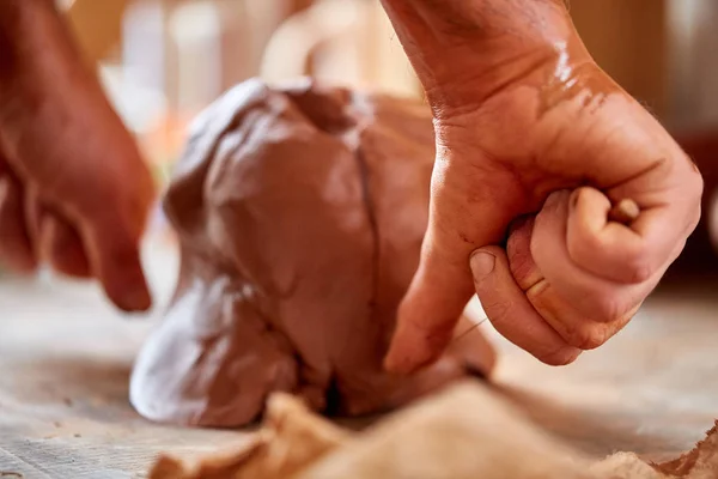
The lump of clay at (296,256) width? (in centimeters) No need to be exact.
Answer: around 19 centimeters
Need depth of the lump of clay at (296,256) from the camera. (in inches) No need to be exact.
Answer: around 28 inches
